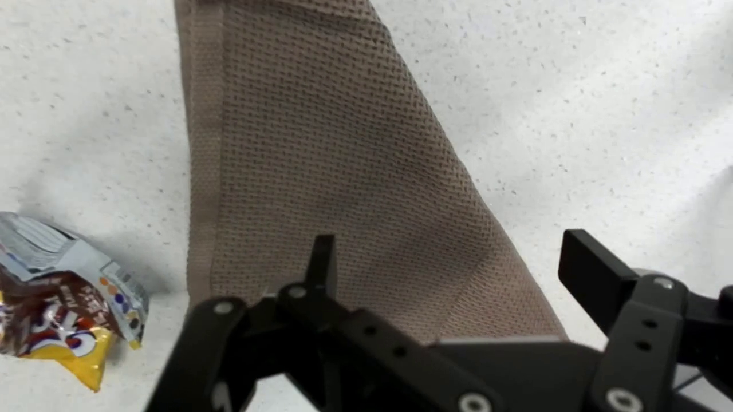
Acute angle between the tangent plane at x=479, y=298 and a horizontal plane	24 degrees
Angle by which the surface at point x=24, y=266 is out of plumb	11 degrees
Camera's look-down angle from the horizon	60 degrees
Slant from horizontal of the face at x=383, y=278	3 degrees
